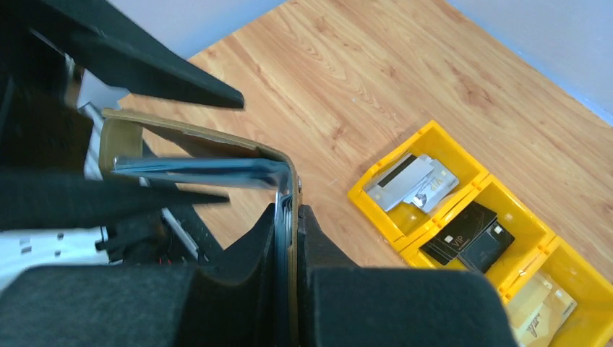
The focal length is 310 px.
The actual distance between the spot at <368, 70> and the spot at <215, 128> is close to 32.4 centimeters.
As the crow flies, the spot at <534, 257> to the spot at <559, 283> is 10.2 centimeters.
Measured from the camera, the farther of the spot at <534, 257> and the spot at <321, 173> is the spot at <321, 173>.
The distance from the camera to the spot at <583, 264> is 42.5 centimeters.
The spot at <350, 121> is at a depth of 58.5 centimeters.
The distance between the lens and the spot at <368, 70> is 62.8 centimeters.
